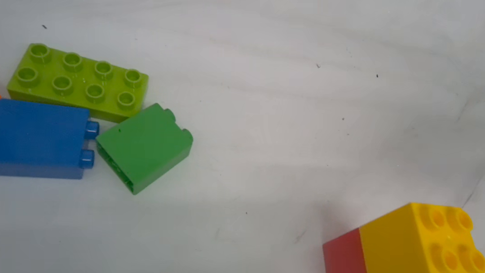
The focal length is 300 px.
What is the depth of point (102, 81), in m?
0.175
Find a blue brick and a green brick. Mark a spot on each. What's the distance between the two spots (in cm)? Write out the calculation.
Blue brick: pixel (36, 138), depth ~ 14.2 cm
Green brick: pixel (60, 78), depth ~ 16.2 cm
Offset in the image plane ~ 3.1 cm
Depth offset = 16.2 - 14.2 = 2.0 cm
Straight-line distance = sqrt(offset in the image plane**2 + depth offset**2) = sqrt(3.1**2 + 2.0**2) = 3.7 cm
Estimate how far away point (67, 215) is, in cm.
14.6
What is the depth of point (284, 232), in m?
0.186
